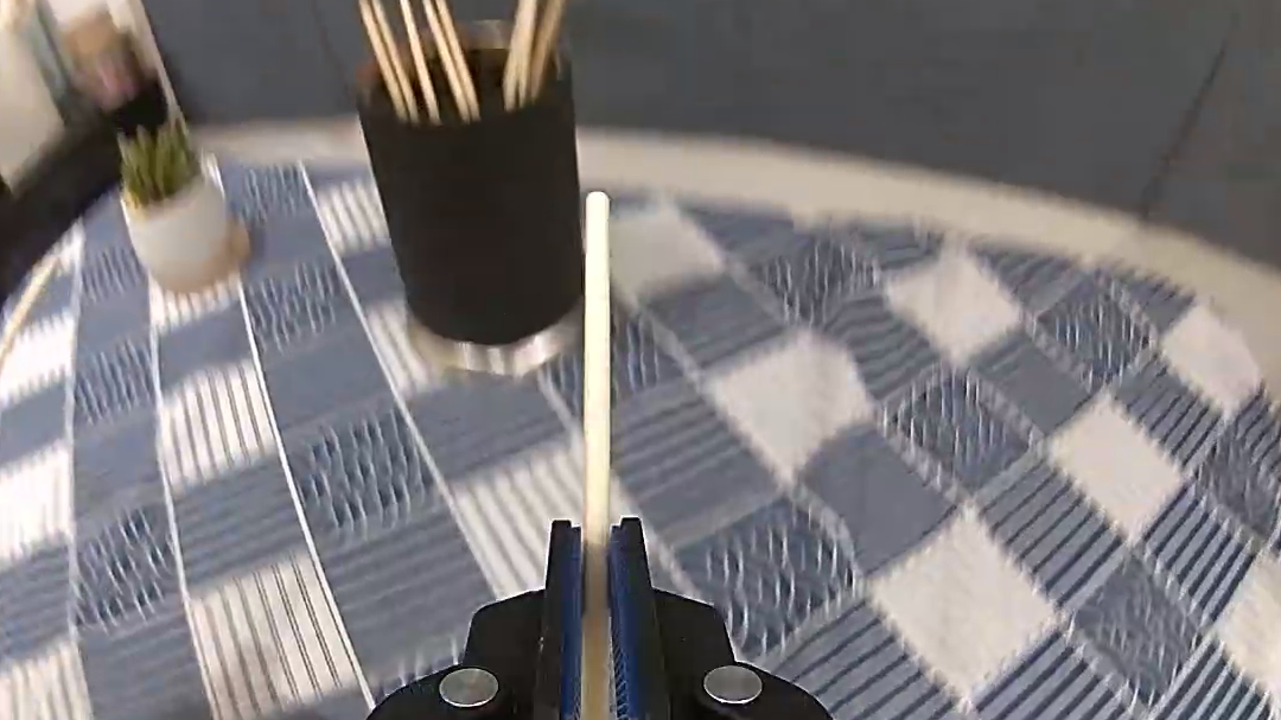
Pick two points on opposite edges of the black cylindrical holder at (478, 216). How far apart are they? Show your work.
Real size ≈ 9.6 cm
Opposite edges: (386, 211), (575, 166)
Size in the image = √((575 - 386)² + (211 - 166)²) = 194 px
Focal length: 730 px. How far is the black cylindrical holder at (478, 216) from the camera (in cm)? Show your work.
Distance from the camera = focal length × real size / size in the image = 730 × 9.6 / 194 = 36.1 cm
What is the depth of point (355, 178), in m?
0.559
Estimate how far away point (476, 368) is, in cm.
41.0
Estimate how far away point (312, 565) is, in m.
0.331
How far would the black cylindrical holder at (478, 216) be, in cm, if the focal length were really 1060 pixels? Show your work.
Distance from the camera = focal length × real size / size in the image = 1060 × 9.6 / 194 = 52.5 cm
